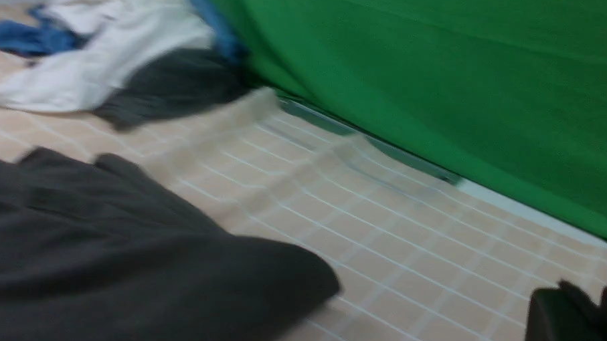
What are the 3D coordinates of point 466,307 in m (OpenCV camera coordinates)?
(0.125, 0.105, 0.460)

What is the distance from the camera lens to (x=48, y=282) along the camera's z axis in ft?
1.214

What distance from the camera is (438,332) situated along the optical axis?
17.10 inches

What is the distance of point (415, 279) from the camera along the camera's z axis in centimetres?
48.1

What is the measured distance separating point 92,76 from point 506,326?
18.15 inches

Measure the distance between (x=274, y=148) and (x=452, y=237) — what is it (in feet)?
0.664

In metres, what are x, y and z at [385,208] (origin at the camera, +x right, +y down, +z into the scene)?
(0.077, 0.035, 0.561)

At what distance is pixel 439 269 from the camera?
1.625 ft

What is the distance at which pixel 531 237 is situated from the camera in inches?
21.65

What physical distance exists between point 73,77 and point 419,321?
422 millimetres

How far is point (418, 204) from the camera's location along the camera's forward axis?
0.575 metres

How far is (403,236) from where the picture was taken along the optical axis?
0.528 m

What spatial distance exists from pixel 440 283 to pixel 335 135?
0.782ft

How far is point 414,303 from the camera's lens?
18.05 inches

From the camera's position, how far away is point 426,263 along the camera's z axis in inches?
19.69

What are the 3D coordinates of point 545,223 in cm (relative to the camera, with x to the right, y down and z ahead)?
(23.3, 5.2, 57.3)

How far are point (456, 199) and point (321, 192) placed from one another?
0.137 meters
